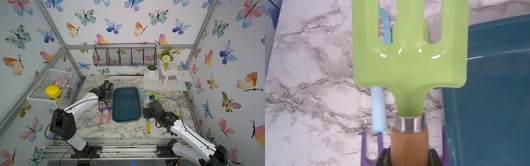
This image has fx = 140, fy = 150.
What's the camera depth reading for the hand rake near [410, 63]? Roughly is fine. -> About 7 cm from the camera.
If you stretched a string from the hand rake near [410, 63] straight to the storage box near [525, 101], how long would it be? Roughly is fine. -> 23 cm
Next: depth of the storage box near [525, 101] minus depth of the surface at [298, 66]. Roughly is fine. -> That's about -11 cm.
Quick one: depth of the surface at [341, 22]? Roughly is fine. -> Estimated at 30 cm.
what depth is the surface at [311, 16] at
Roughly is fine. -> 32 cm from the camera.
